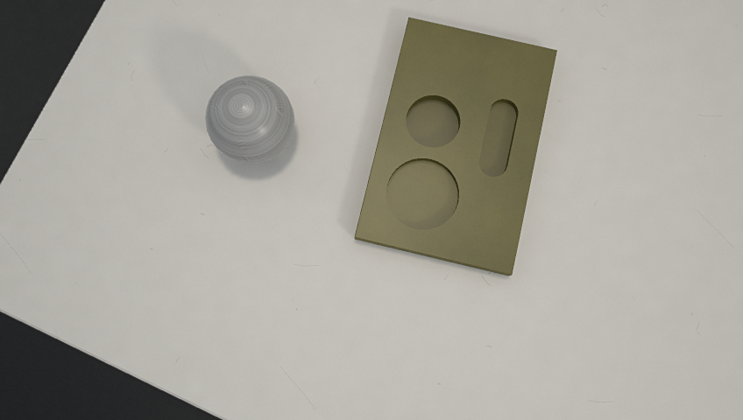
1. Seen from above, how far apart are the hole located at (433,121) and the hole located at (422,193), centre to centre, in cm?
5.1 cm
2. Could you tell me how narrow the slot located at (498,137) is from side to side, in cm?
1.9 cm
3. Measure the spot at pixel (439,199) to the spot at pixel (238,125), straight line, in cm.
13.9 cm
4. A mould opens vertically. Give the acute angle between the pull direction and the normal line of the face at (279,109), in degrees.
50°
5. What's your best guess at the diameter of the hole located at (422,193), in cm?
4.9 cm
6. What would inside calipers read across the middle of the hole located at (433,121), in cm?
3.7 cm
